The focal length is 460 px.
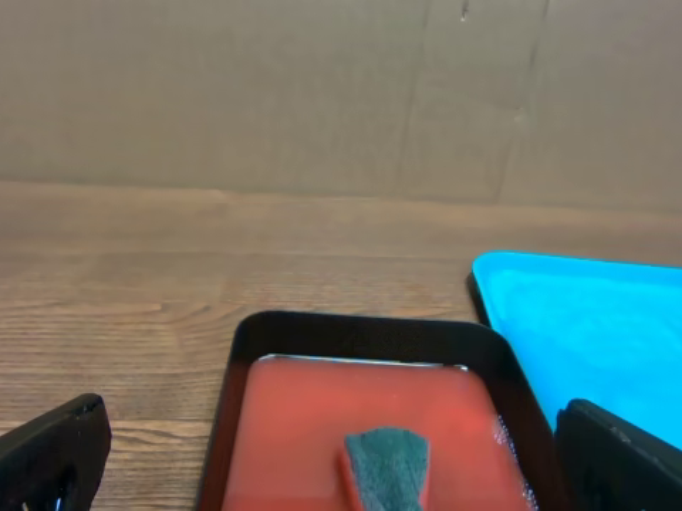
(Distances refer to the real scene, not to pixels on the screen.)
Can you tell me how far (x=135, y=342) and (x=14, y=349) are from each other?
0.08 m

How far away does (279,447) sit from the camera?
27.1cm

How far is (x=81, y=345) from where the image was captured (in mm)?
334

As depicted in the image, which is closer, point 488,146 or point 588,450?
point 588,450

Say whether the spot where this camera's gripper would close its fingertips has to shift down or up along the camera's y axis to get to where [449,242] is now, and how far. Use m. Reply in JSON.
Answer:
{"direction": "up", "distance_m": 0.049}

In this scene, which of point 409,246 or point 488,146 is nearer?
point 409,246

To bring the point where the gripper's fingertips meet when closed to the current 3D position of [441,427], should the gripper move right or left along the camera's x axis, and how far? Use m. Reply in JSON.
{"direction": "right", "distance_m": 0.066}

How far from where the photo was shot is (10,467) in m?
0.07

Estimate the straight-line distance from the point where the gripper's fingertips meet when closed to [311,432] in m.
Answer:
0.20

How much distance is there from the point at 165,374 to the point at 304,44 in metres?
0.39

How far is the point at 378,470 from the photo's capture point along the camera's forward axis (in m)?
0.24

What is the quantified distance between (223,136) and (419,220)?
0.864ft

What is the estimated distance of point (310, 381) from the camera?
0.32 metres

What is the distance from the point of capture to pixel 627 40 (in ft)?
1.85

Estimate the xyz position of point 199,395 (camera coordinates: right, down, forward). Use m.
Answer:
(-0.094, 0.093, 0.305)

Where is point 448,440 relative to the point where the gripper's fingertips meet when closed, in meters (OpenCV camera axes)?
(0.069, 0.081, 0.191)

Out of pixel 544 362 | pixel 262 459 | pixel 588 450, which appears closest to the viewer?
pixel 588 450

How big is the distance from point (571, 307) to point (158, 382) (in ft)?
1.19

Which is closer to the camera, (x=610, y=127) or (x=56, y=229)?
(x=56, y=229)

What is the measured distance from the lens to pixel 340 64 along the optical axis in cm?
54.2

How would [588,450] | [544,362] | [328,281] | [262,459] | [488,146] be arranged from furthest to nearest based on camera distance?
[488,146]
[328,281]
[544,362]
[262,459]
[588,450]

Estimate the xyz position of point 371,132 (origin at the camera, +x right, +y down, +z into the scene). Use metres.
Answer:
(0.039, -0.155, 0.585)

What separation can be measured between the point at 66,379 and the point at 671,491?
337 mm

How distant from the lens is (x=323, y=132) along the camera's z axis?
22.78 inches

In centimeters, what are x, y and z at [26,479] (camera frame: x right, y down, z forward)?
(-4.9, 3.5, 7.0)

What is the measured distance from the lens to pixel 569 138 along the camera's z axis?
0.62 meters

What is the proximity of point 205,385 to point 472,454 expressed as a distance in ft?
0.58
